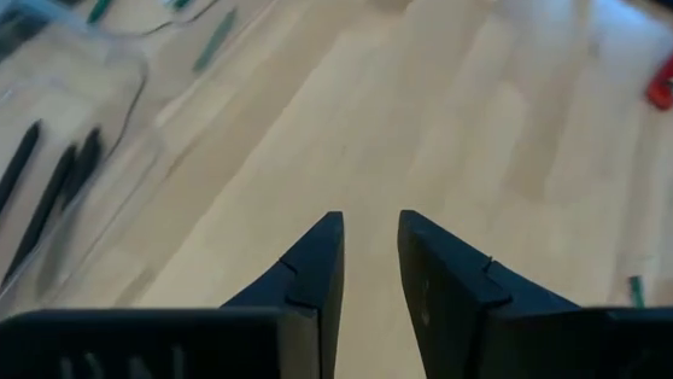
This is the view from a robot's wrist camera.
Q1. is the gripper right of the black pen @ 52,192
A1. Yes.

Q2. Report the distance the black pen @ 52,192 lies ahead of the fingertips along the gripper's heading. Give it in mm.
A2. 197 millimeters.

